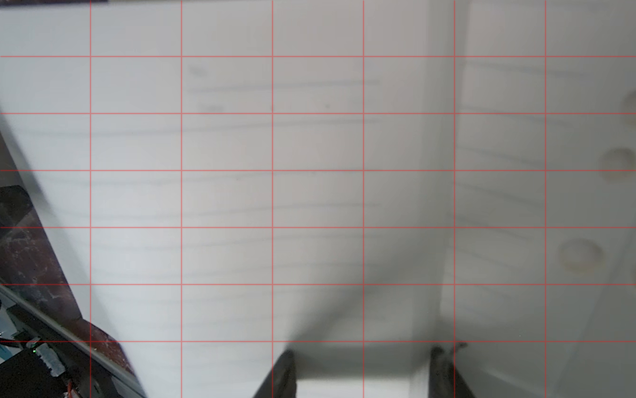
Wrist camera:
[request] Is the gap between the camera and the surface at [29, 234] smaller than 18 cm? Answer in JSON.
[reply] {"estimate": false}
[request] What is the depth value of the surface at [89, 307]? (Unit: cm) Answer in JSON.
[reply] {"estimate_cm": 27.6}
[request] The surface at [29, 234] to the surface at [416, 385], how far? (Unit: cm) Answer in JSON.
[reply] {"estimate_cm": 31.9}
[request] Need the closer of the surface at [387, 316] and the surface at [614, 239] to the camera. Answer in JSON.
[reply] {"estimate": "surface at [614, 239]"}
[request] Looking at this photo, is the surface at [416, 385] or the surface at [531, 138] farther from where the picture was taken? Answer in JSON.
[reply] {"estimate": "surface at [416, 385]"}
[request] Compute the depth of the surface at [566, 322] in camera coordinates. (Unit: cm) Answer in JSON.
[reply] {"estimate_cm": 6.5}
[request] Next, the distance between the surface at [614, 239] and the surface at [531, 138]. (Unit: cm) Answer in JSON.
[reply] {"estimate_cm": 2.4}
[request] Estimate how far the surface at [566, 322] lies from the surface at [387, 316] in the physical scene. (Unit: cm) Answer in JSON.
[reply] {"estimate_cm": 4.5}
